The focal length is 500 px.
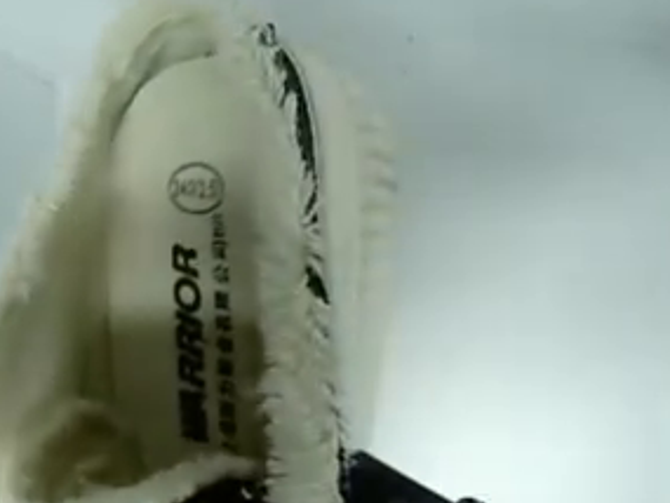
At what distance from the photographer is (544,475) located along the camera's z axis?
178 millimetres

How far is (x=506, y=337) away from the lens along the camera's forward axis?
180 millimetres

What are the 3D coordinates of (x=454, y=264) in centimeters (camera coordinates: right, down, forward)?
(4.5, 0.5, 18.2)

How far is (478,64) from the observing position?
18.3cm

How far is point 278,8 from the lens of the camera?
0.632ft

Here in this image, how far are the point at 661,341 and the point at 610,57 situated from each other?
0.123m

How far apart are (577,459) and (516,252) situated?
0.092 metres

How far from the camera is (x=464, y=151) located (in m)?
0.183

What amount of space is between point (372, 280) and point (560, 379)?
8.5 cm

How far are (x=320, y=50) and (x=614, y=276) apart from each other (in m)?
0.148

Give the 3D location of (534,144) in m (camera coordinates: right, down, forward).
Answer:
(0.078, -0.042, 0.181)

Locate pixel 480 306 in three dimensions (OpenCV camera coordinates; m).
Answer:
(0.055, 0.020, 0.181)

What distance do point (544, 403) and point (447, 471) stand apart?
0.047 m

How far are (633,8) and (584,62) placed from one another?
0.046m

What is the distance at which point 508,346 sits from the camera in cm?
18.0

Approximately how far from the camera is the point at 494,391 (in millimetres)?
180

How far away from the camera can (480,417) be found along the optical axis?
0.181m

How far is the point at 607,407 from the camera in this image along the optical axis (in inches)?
6.94
